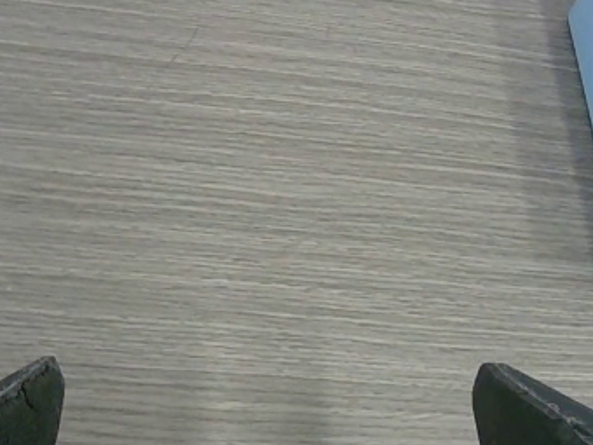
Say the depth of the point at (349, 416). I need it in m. 0.251 m.
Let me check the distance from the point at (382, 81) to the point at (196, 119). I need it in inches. 3.5 in.
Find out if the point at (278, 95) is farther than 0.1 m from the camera Yes.
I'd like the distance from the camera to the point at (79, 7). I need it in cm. 31.9 cm.
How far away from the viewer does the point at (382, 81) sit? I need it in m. 0.326 m.
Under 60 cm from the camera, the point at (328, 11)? Yes.
